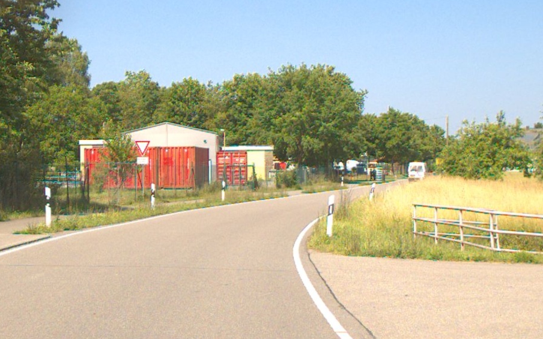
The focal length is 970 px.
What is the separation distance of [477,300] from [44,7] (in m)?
24.1

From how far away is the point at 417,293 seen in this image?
13.2 metres

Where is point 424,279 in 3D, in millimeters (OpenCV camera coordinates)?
(2294, 1586, 14846)

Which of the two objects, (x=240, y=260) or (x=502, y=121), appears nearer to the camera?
(x=240, y=260)

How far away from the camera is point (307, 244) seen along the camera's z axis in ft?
75.7

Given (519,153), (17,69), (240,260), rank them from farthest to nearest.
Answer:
(519,153) > (17,69) > (240,260)

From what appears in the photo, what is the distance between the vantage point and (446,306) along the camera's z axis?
11.8 meters

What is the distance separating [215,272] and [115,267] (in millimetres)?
1613

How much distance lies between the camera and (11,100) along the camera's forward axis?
111 feet

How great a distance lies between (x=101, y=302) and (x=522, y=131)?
61.8 m

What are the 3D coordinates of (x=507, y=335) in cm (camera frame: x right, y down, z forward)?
(231, 155, 978)

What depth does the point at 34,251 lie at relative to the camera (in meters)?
18.1

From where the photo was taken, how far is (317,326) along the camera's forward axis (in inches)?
394

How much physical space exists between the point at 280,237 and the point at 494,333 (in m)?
15.2

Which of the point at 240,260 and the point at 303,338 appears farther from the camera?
the point at 240,260

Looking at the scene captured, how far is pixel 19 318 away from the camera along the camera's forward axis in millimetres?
9834

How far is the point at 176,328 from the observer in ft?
31.2

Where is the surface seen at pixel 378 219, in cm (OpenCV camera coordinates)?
(309, 139, 2853)

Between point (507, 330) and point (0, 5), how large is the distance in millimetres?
25132

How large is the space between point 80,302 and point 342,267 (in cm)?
664

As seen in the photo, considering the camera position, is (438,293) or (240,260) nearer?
(438,293)

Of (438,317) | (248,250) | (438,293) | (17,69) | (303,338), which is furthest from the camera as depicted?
(17,69)

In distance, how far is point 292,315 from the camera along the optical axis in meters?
10.7
